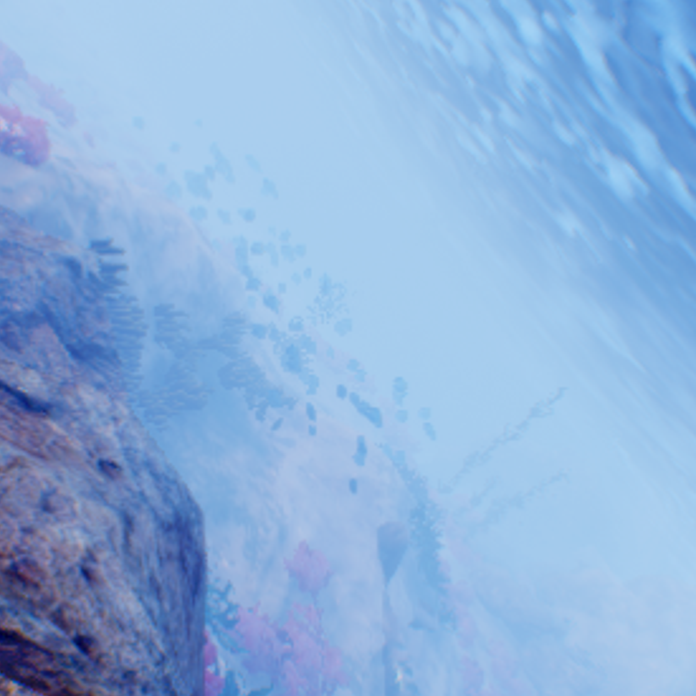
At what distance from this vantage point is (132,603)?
13.3 ft

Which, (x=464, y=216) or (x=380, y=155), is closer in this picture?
(x=464, y=216)

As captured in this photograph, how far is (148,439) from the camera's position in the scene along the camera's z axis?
20.3ft

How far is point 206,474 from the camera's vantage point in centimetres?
1868

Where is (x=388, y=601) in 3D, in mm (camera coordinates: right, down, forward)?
(1025, 6802, 21354)

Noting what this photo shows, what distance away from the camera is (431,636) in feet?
76.4

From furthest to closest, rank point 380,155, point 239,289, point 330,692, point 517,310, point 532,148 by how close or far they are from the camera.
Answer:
point 380,155
point 517,310
point 239,289
point 532,148
point 330,692

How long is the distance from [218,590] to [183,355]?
271 inches

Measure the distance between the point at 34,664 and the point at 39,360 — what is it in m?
5.18

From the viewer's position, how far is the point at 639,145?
18.5 metres

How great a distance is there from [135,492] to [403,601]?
18062 mm

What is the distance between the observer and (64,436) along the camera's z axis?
18.0ft

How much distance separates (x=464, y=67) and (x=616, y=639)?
2349 centimetres

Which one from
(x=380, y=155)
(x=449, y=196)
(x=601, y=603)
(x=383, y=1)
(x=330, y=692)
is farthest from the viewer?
(x=380, y=155)

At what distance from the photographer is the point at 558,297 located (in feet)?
133

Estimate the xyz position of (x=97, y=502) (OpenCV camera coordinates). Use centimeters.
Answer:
(-153, 94, 478)

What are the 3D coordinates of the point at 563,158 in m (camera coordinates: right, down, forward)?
(6.18, -5.44, 24.24)

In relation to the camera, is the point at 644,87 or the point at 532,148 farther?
the point at 532,148

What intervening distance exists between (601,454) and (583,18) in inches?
2521

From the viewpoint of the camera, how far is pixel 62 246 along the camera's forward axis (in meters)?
9.18

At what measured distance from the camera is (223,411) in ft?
70.7

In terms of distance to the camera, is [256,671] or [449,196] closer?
[256,671]

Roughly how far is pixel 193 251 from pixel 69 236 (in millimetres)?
8617
